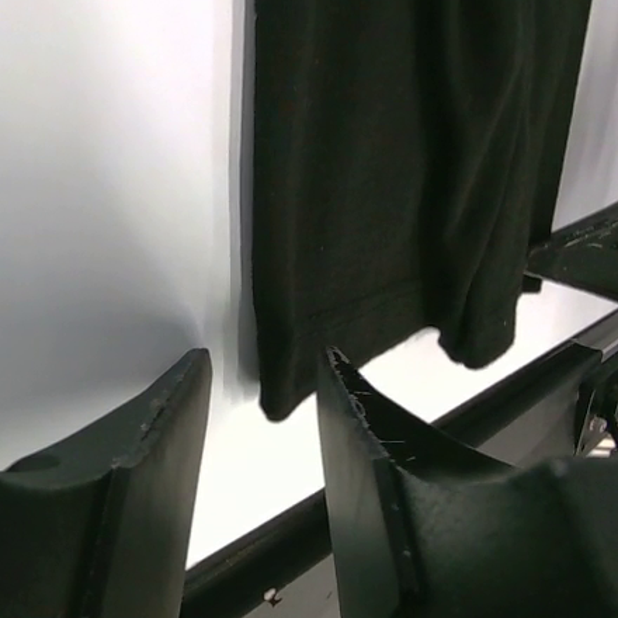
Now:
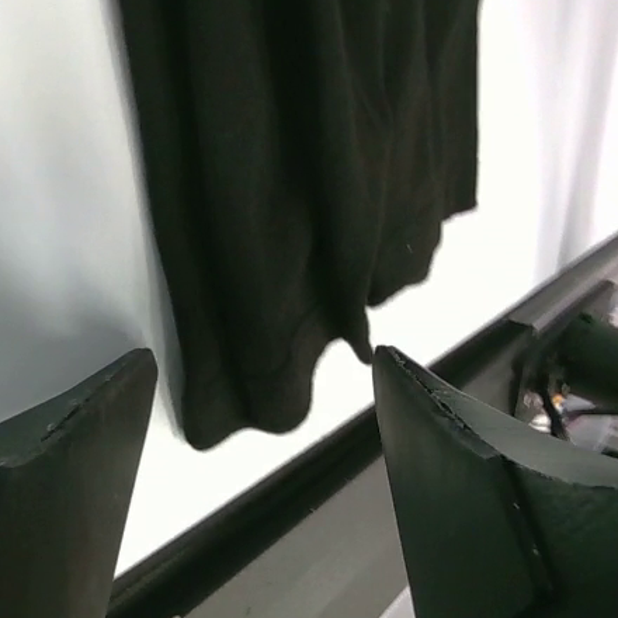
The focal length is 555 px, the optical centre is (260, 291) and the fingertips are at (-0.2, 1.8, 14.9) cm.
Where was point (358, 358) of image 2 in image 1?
[447, 355]
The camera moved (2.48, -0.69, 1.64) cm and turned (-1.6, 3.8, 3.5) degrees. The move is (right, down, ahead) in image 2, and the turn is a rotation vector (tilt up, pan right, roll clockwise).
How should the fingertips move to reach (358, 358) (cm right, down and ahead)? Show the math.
Same point in image 1: (447, 355)
Lens distortion: small
Without the rotation = (447, 355) rotated by (1.6, -3.8, -3.5) degrees = (409, 328)
Shift in x = 409 - 358 = 51 px
Pixels from centre = 409 - 260 = 149 px
Depth = (focal length * move right - pixels from centre * move ahead) / shift = (555 * 2.48 - 149 * 1.64) / 51 = (1376.4 - 244.36) / 51 = 1132.04 / 51 = 22.2 cm
Right of the camera = (x - centre x) * depth / focal length = (358 - 260) * 22.2 / 555 = 3.9 cm
Down from the camera = (y - centre y) * depth / focal length = (358 - 291) * 22.2 / 555 = 2.7 cm
Offset = (right, down, depth) - fingertips = (3.9, 2.7, 22.2) - (-0.2, 1.8, 14.9) = (4.1, 0.9, 7.3) cm
If I closed now, would that point be between the fingertips? no
